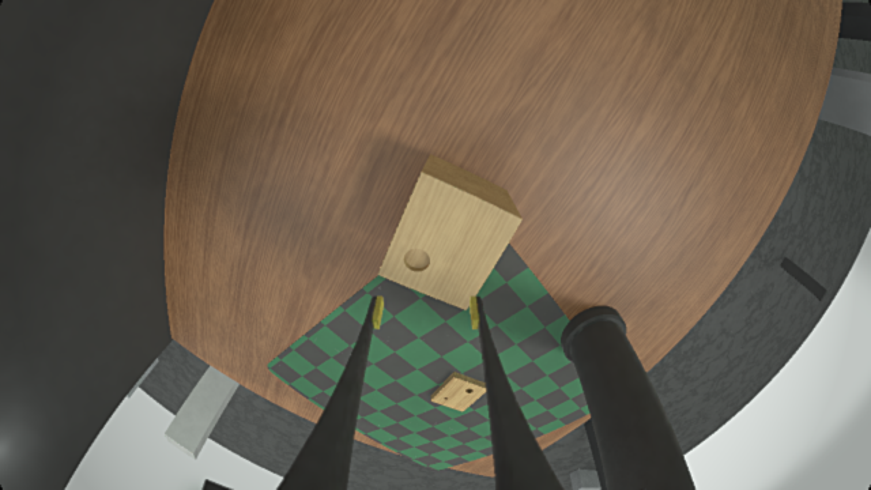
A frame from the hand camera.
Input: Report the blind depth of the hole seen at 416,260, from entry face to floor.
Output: roughly 0.6 cm
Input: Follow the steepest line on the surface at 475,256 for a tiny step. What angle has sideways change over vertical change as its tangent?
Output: roughly 90°
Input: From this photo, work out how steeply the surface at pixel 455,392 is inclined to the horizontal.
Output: roughly 0°
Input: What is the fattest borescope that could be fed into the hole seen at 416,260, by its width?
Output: roughly 2.1 cm
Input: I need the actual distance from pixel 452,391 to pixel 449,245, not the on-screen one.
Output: roughly 27.4 cm
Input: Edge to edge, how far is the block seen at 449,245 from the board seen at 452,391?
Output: roughly 17.2 cm
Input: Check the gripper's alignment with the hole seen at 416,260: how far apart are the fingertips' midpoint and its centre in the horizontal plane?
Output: roughly 4.1 cm
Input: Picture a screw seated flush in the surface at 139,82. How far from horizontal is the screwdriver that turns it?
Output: roughly 0°
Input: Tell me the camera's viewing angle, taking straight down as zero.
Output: roughly 26°
